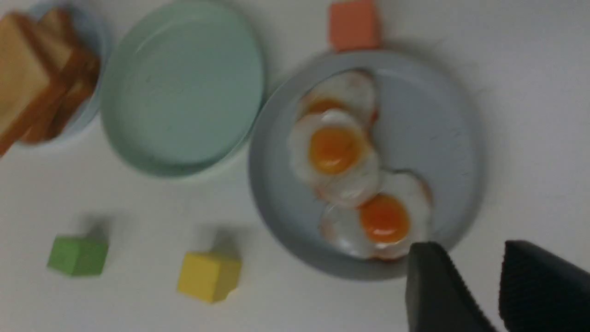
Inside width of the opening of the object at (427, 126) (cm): 17.2 centimetres
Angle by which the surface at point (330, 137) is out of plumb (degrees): 81°
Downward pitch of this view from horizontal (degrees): 65°
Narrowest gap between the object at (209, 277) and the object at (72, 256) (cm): 11.2 centimetres
